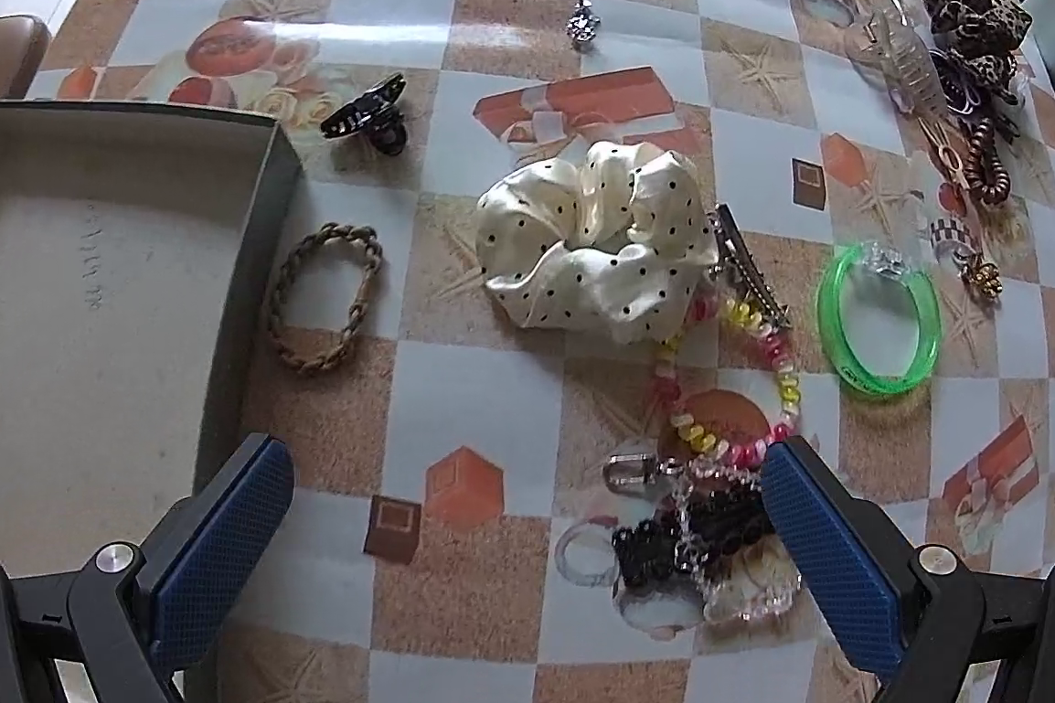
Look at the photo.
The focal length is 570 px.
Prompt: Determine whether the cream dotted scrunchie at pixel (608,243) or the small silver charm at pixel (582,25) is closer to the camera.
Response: the cream dotted scrunchie

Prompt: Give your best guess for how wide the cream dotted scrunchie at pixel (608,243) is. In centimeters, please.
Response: 8.8 centimeters

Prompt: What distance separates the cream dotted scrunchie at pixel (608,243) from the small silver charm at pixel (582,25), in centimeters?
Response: 12.8 centimeters

